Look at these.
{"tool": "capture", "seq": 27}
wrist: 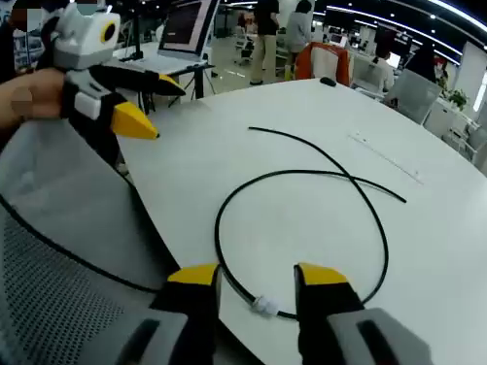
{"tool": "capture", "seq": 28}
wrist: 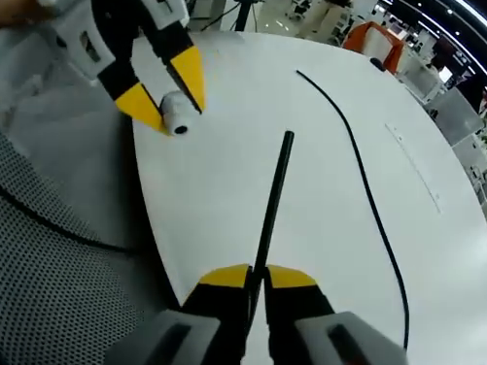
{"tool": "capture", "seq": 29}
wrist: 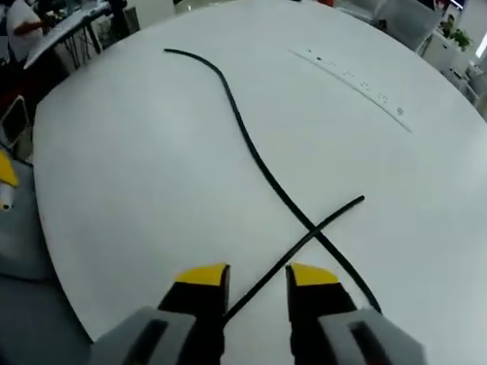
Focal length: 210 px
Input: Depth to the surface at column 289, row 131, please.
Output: ~0.27 m
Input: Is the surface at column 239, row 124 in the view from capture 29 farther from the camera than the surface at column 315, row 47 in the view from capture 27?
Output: no
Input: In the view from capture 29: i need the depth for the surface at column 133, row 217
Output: ~0.21 m
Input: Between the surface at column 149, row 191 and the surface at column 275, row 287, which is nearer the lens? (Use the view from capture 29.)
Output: the surface at column 275, row 287
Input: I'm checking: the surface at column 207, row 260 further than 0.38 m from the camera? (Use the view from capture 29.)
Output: no
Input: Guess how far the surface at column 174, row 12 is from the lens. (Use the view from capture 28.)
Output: ~0.09 m
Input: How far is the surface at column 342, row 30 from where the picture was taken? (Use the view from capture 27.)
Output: ~2.47 m
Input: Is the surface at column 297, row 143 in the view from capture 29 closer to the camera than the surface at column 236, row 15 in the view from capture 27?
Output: yes
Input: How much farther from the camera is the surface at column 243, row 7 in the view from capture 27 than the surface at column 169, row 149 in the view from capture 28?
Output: 3.90 m
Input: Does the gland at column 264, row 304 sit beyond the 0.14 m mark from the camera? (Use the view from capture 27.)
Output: yes
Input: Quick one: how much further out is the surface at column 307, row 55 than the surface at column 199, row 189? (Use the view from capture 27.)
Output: ~1.55 m
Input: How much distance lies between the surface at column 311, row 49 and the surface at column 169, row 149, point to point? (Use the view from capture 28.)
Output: ~0.61 m
